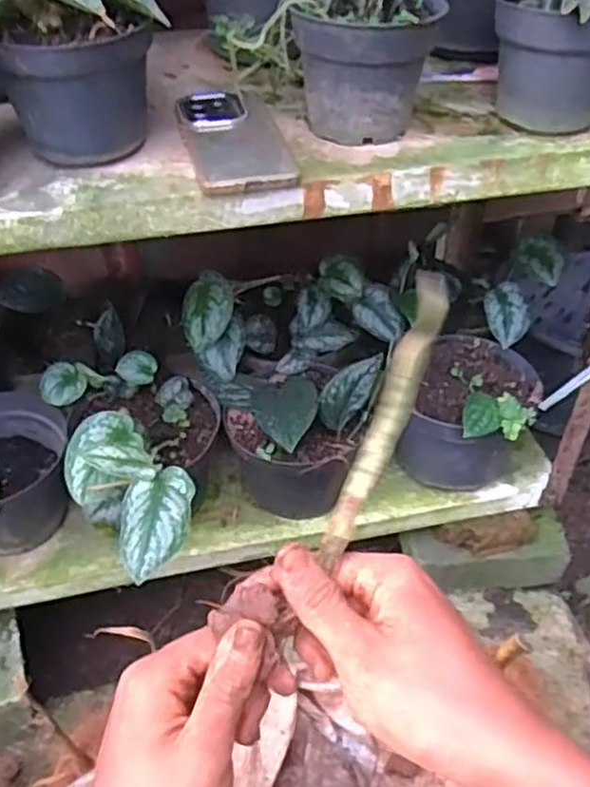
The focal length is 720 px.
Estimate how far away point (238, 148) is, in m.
0.590
